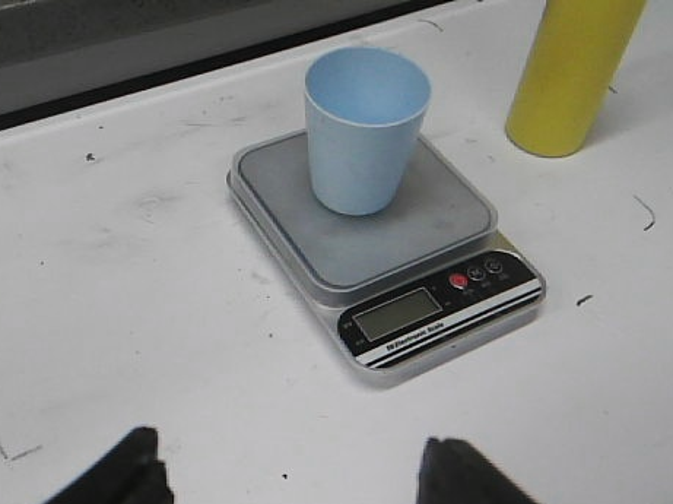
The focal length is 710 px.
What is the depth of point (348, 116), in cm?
46.2
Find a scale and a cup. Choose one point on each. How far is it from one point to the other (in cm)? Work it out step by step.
Scale: at (413, 284), depth ≈ 45.6 cm
Cup: at (368, 95), depth ≈ 45.4 cm
Gap in the image plane ≈ 12.3 cm
Depth gap = 45.6 - 45.4 = 0.2 cm
Total distance = sqrt(gap in the image plane^2 + depth gap^2) = sqrt(12.3^2 + 0.2^2) = 12.3 cm
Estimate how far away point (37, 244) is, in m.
0.492
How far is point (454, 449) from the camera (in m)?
0.110
